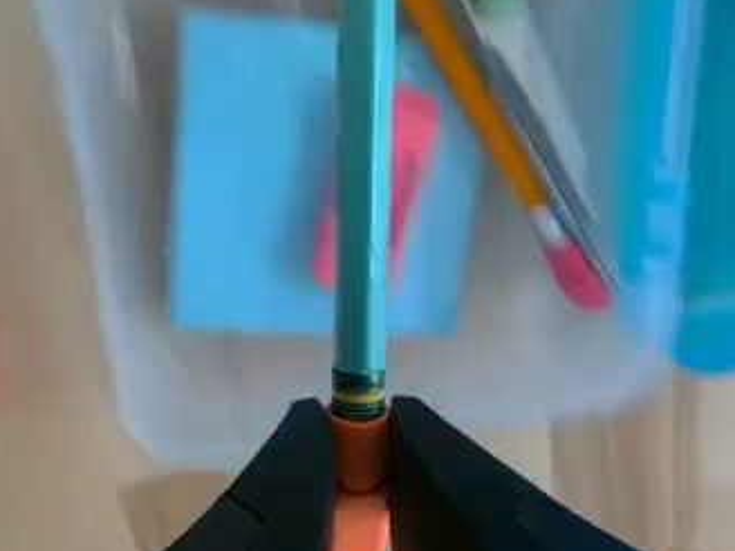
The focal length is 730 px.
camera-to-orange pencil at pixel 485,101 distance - 18.9cm
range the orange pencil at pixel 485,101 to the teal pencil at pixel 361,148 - 10.6cm
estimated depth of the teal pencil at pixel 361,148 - 9.1cm
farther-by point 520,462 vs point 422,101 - 5.7cm
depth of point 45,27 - 16.3cm
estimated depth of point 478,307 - 21.6cm
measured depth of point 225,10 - 17.4cm
